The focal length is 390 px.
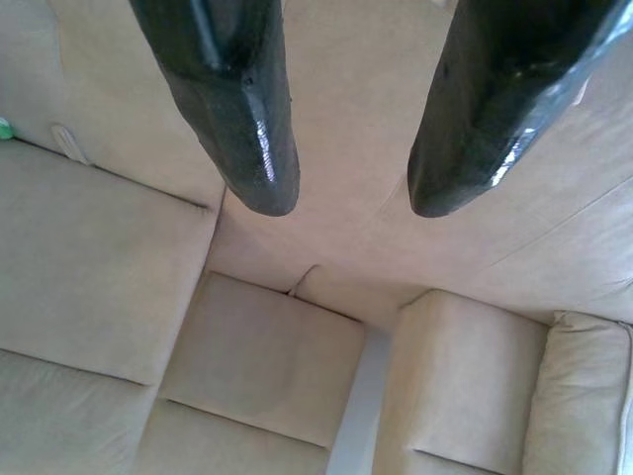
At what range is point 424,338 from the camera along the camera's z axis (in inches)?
38.50

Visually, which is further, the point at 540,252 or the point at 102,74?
the point at 540,252

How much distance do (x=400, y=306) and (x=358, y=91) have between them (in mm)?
749

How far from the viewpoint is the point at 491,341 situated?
0.996 meters

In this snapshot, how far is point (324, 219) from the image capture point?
2.778 ft

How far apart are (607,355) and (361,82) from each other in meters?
0.890

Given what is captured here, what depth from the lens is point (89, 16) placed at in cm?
53.0

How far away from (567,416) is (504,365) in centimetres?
16.7

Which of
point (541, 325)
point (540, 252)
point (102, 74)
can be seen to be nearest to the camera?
point (102, 74)

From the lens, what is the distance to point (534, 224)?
2.385ft

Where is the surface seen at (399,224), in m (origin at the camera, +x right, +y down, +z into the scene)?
(0.170, -0.040, 0.810)

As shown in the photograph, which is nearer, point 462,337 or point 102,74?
point 102,74

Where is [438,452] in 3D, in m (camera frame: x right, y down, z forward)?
(0.290, 0.498, 0.926)

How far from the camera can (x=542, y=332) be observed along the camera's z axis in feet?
3.392

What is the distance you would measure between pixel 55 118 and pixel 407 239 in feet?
2.408

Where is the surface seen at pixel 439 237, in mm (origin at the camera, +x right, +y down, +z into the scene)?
(256, -13, 817)

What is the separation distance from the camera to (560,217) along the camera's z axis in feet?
2.277

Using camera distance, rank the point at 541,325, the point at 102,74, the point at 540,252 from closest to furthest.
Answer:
1. the point at 102,74
2. the point at 540,252
3. the point at 541,325

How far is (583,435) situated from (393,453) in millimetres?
439

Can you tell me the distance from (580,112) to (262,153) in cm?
58.7

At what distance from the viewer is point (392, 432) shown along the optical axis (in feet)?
3.134

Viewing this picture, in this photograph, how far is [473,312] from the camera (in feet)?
3.298

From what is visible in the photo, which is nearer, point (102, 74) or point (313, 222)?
point (102, 74)
